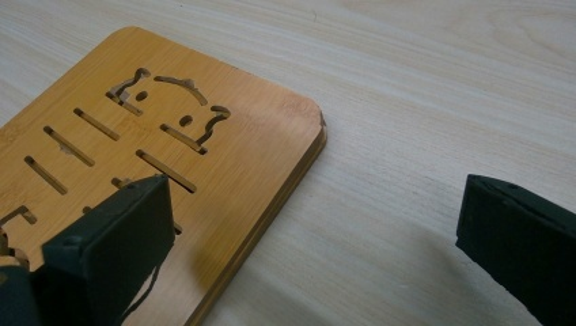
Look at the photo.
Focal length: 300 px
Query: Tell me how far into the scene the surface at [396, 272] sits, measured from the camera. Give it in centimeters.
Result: 10.2 cm
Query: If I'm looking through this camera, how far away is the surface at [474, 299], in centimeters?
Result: 9.5 cm
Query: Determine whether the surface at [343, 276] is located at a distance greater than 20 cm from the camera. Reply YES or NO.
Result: NO
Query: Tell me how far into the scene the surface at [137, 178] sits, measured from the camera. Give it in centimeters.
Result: 12.2 cm
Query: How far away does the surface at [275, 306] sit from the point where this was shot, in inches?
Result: 4.0 in
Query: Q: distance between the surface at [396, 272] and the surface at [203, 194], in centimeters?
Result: 7.6 cm
